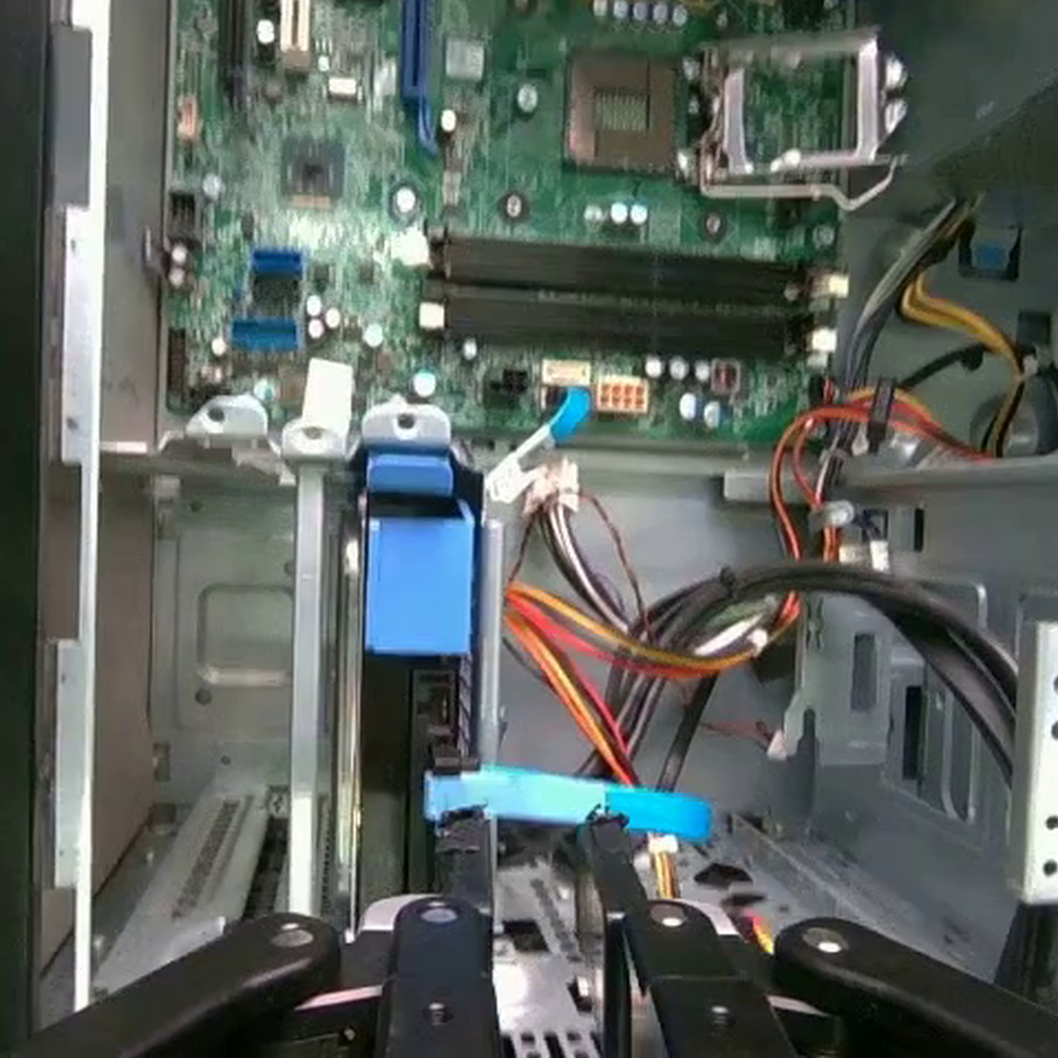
Measured across, the small square chip seen at (619, 129) comes to 40 mm.
The small square chip seen at (619, 129) sits 319 mm from the camera.
